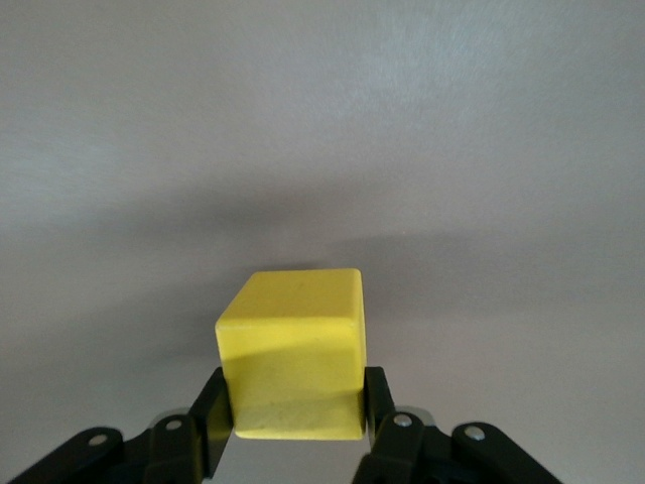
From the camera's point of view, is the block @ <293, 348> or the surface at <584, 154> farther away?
the surface at <584, 154>
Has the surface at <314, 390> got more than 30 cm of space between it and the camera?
no
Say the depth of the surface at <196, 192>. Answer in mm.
approximately 213 mm
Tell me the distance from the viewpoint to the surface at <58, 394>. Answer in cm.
approximately 25.0 cm
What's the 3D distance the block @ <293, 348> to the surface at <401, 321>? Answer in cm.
approximately 11.5 cm
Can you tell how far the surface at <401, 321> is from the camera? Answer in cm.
approximately 22.8 cm
